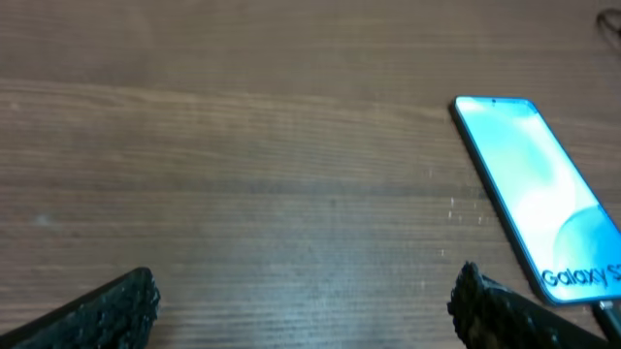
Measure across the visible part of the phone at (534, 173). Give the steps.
Actual size ~ 15.7 cm
Opposite edges: (498, 97), (595, 300)
Size in the image = sqrt((595 - 498)**2 + (300 - 97)**2) = 225 px
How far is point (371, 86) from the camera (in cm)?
25.1
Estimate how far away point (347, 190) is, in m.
0.194
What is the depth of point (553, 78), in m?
0.306
